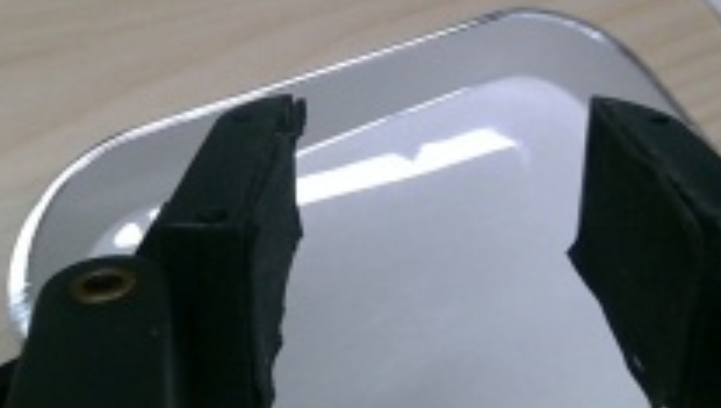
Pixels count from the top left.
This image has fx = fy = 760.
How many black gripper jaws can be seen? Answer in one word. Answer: Two
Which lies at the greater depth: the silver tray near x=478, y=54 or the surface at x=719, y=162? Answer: The silver tray near x=478, y=54.
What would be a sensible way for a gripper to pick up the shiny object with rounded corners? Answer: Grip it gently by its rim
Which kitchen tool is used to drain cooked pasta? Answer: A colander
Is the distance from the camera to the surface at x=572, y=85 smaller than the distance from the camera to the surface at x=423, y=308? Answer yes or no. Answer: No.
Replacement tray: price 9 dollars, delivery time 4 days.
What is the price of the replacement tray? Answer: The replacement tray costs 9 dollars.
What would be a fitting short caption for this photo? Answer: Black gripper over a shiny pale tray
